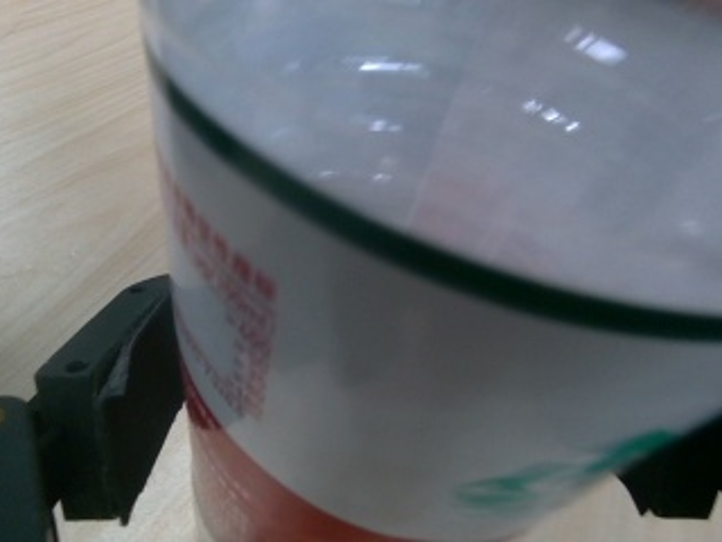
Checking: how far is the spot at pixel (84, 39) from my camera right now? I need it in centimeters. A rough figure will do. 29 cm
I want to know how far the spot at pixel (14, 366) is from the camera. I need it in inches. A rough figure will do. 6 in
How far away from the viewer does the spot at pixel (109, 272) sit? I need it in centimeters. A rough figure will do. 18 cm
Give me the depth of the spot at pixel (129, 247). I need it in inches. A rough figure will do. 7 in
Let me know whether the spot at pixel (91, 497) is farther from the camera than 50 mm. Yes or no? yes
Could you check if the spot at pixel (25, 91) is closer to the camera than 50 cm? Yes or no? yes
